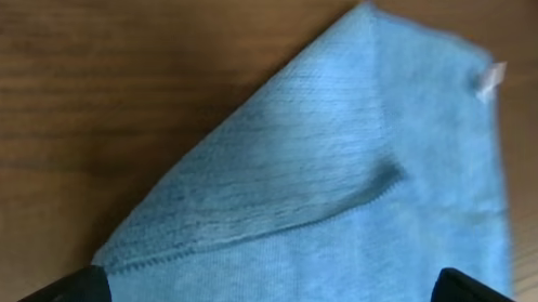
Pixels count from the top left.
The gripper-frame move from the fingertips to the small white tag at (x=493, y=78) is 197 mm to the right, 3 mm up and 235 mm forward.
Along the gripper's pointing direction, the cloth at (x=278, y=252) lies ahead of the fingertips by 95 mm.
